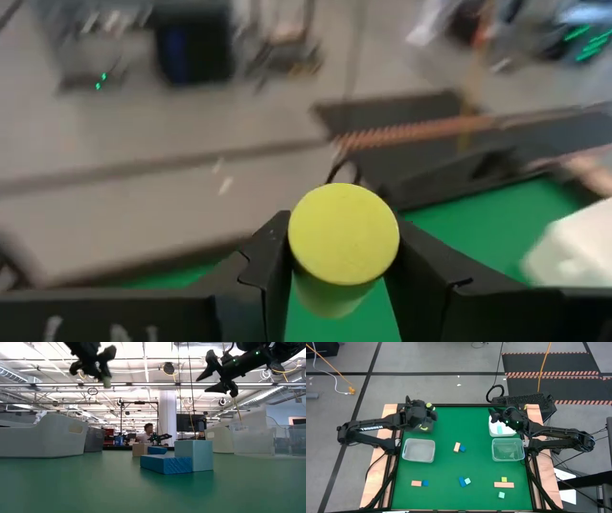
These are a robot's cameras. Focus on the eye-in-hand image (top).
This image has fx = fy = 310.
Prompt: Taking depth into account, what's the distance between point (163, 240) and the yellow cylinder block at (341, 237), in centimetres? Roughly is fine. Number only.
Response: 135

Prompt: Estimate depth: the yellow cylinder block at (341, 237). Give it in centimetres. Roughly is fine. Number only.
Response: 8

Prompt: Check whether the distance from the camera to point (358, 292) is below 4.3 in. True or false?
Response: True.

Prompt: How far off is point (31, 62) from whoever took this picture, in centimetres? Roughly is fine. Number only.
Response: 210

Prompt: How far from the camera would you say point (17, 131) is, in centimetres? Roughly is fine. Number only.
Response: 160

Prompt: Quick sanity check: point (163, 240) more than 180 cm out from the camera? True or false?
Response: False.

